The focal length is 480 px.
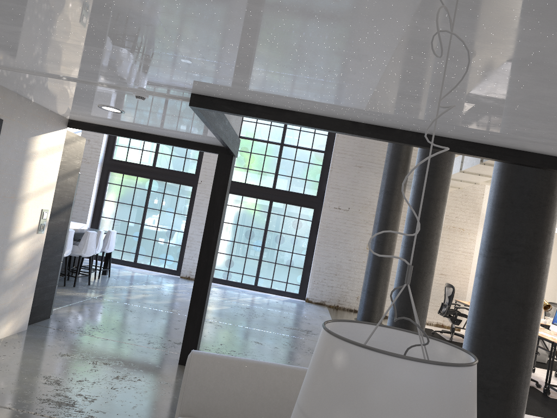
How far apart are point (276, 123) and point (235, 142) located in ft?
23.4

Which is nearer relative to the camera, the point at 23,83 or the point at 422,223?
the point at 23,83

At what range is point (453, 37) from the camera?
1.66 meters

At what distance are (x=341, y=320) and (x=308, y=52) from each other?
1293mm

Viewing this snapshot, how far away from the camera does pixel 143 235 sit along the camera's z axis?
11846 millimetres

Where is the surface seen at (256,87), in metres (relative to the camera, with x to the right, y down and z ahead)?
(-0.12, -0.72, 2.69)

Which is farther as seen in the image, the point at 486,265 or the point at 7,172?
the point at 7,172

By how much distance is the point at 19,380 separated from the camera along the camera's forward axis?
3777 mm

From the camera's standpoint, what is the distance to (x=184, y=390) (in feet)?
8.15

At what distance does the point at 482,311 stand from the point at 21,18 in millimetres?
3624

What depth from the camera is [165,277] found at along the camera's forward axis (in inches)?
435

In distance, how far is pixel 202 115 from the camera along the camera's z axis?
3309 millimetres

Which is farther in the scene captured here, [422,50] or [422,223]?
[422,223]

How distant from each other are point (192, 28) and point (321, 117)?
1.22 metres

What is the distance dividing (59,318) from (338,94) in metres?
4.77

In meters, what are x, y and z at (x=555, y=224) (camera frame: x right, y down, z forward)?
(2.15, 0.06, 3.75)

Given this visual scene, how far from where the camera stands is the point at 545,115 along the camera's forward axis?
228cm

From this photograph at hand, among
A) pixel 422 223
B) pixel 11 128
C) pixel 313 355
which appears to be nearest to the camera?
pixel 313 355

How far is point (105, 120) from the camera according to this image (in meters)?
4.78

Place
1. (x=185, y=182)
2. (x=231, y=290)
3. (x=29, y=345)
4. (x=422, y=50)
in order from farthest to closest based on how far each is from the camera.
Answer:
1. (x=185, y=182)
2. (x=231, y=290)
3. (x=29, y=345)
4. (x=422, y=50)

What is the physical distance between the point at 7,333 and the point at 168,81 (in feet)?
11.1

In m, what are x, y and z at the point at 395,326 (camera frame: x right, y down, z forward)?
(1.65, 1.55, 6.82)

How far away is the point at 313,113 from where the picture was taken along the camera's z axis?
3.03 meters
